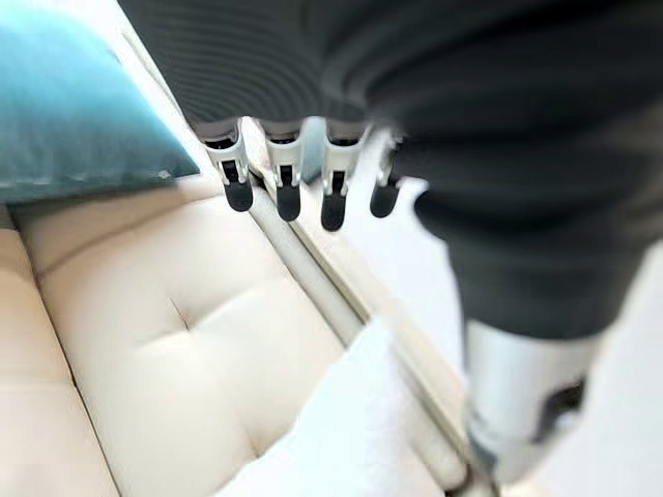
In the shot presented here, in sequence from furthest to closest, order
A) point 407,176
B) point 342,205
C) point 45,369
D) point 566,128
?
point 45,369 → point 342,205 → point 407,176 → point 566,128

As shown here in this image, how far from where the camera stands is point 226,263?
556 mm

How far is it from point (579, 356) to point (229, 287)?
511mm

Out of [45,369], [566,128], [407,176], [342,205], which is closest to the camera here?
[566,128]

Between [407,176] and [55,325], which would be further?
[55,325]

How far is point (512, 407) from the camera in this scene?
0.10 meters

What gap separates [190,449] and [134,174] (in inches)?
18.45

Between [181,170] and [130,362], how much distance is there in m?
0.36

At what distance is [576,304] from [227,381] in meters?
0.47

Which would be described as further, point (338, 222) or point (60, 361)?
point (60, 361)

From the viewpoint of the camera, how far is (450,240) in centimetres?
7.1

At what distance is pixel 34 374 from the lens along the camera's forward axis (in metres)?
0.43

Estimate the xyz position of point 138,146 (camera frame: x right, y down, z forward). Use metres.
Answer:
(-0.348, -0.209, 0.566)

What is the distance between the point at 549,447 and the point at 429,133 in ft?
0.40

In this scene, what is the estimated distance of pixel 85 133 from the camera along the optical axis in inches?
20.19

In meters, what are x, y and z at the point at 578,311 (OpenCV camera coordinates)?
(0.057, 0.011, 0.078)

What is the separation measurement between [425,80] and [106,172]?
661mm

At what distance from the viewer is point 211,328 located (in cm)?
50.1

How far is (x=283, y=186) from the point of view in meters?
0.18

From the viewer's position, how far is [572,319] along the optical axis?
0.08 metres

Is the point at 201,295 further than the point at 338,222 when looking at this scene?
Yes

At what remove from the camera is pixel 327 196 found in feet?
0.59

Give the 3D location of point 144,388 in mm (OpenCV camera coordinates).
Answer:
(-272, 171, 457)
